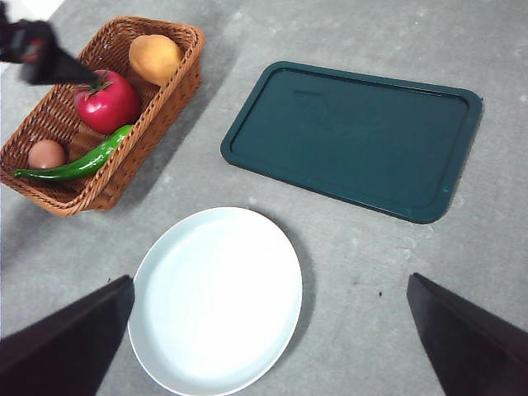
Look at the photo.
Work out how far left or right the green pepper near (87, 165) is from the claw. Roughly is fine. Left: 0.23 meters.
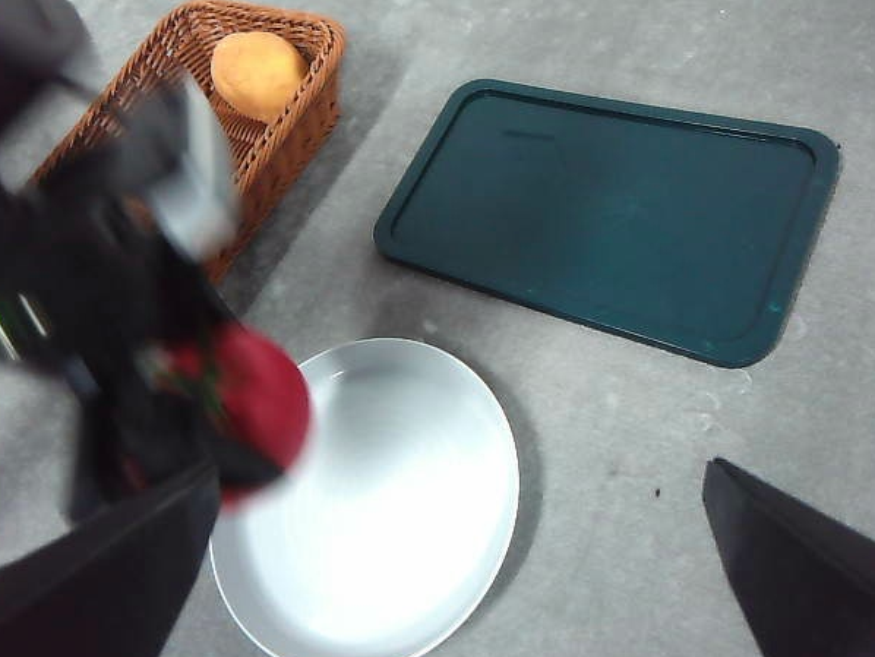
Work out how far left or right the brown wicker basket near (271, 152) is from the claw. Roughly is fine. Left: 0.13 meters.
